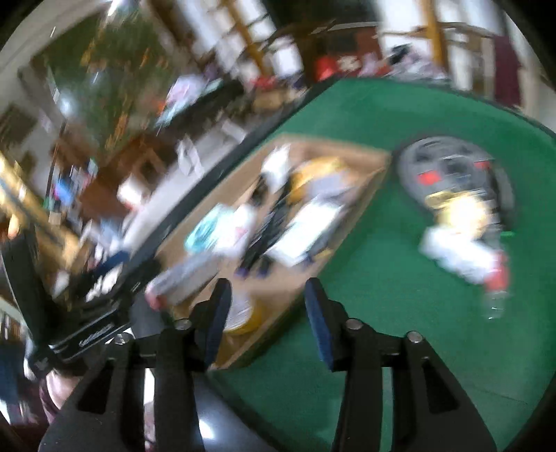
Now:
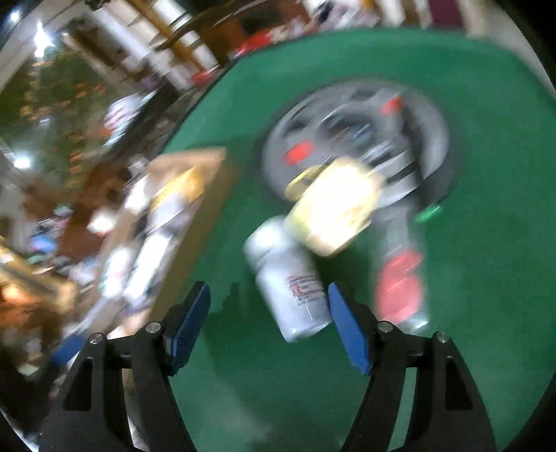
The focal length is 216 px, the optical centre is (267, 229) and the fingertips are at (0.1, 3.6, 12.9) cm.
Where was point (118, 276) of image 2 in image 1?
[240, 235]
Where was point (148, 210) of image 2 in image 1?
[289, 180]
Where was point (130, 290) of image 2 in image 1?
[282, 247]
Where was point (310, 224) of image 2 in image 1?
[453, 225]
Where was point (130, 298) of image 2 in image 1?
[278, 255]
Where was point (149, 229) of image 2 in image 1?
[301, 195]
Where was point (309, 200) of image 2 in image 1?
[454, 209]
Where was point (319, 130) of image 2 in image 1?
[442, 166]
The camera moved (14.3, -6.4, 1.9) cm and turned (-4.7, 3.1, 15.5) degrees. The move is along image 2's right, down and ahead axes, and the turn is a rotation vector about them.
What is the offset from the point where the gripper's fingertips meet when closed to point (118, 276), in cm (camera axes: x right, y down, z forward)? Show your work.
Match in image 1: (240, 235)
Lens distortion: too large to triangulate
Depth ≈ 22.2 cm
Right of the camera ≈ -19.1 cm
Down from the camera ≈ 6.0 cm
Offset = (right, down, depth) - fingertips = (-19.1, 6.0, 22.2) - (0.1, 3.6, 12.9) = (-19.2, 2.4, 9.3) cm
Between the fingers? no
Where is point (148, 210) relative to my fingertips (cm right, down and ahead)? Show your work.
Match in image 1: (289, 180)
Lens distortion: too large to triangulate
Depth ≈ 24.3 cm
Right of the camera ≈ -15.2 cm
Down from the camera ≈ -2.5 cm
Offset = (right, down, depth) - fingertips = (-15.2, -2.5, 24.3) - (0.1, 3.6, 12.9) = (-15.3, -6.1, 11.4) cm
Between the fingers? no
